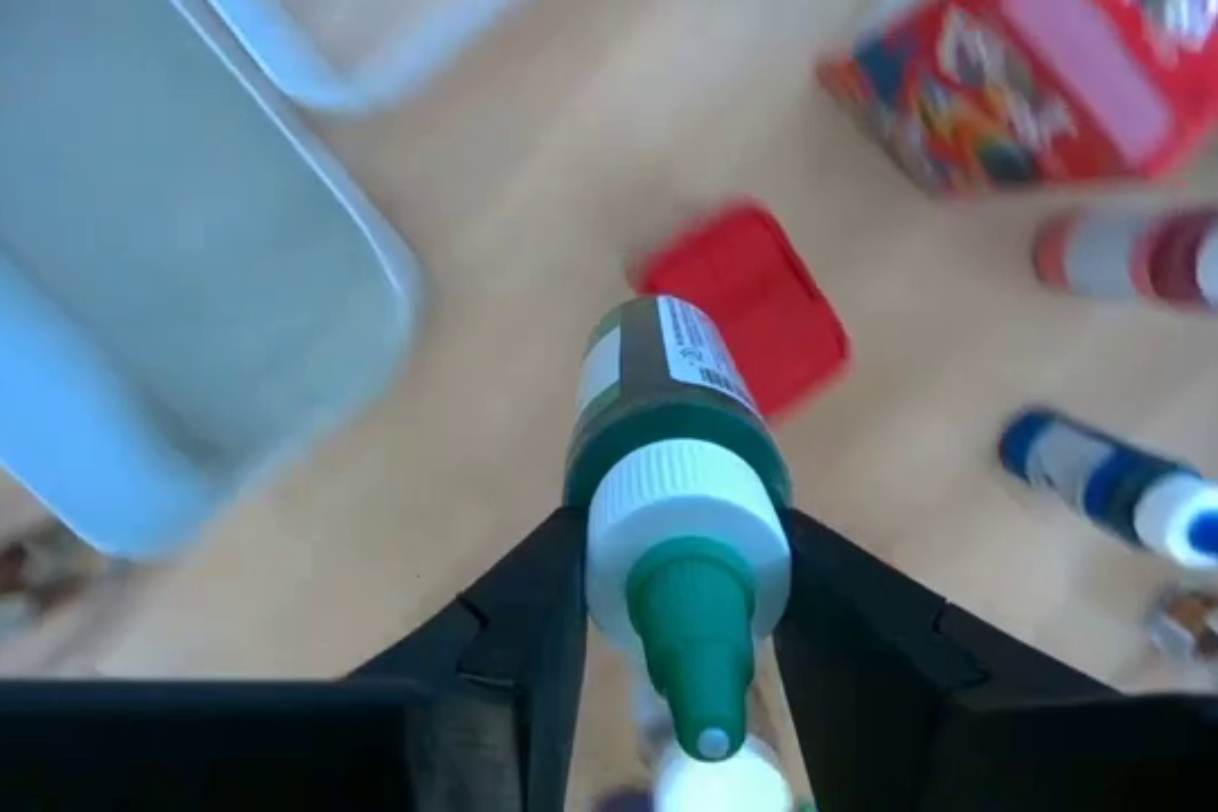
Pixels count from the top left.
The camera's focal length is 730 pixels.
Tell me whether the green pointed cap at 693,583 has to head closer to the camera or farther from the camera to reach the red box at 1013,91.
Options: farther | closer
farther
Direction check: does moving the green pointed cap at 693,583 to the red box at 1013,91 mean going left or right in the image?
Options: left | right
right
Moving the red box at 1013,91 toward the green pointed cap at 693,583: up or down, as seen in the picture?
Options: down | up
down
